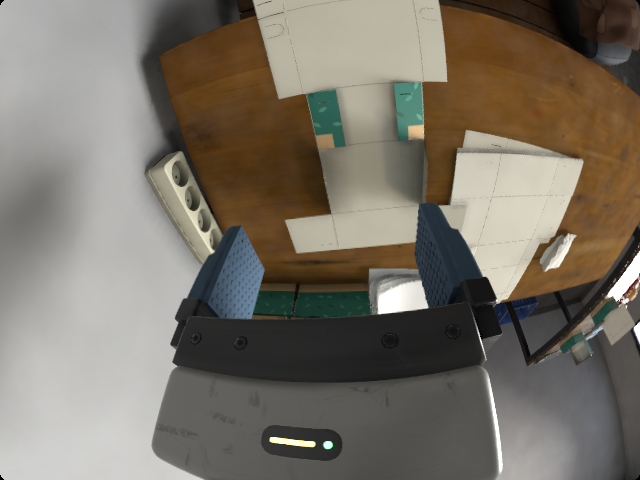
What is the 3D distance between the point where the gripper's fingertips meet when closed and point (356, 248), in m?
0.277

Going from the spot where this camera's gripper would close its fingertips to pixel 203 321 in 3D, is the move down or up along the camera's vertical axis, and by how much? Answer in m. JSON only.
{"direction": "down", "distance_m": 0.028}

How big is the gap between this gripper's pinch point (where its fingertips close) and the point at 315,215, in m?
0.235

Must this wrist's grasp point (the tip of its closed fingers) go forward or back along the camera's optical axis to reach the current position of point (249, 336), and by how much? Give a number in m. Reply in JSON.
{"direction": "back", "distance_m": 0.065}

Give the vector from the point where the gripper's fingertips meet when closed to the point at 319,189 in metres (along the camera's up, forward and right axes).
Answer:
(0.071, 0.200, -0.007)

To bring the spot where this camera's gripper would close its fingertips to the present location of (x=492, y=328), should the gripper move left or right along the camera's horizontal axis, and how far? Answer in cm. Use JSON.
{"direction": "right", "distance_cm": 4.7}

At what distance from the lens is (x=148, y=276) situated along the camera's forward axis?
0.887ft

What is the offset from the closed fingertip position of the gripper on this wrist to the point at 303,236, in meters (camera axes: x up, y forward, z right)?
(0.006, 0.260, -0.034)

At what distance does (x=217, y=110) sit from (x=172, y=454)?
32.8 cm

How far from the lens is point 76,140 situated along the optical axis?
14.5 cm

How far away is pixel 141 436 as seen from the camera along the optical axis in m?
0.178

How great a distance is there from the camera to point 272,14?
17.6cm

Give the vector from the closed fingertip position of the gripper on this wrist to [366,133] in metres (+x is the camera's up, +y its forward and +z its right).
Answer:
(0.131, 0.139, 0.050)

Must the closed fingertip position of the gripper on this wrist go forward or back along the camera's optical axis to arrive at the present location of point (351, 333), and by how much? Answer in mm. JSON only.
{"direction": "back", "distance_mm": 70}

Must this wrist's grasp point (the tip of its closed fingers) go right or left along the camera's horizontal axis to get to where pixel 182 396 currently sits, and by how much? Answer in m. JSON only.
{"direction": "left", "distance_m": 0.047}

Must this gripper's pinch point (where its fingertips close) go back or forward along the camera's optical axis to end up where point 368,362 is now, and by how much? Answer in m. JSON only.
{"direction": "back", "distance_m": 0.077}

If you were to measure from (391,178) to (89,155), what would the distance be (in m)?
0.384

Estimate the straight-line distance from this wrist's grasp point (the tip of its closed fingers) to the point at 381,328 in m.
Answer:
0.075

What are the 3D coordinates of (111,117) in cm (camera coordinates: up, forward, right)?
(15.3, 18.9, -26.0)

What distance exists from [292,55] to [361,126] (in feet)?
0.391
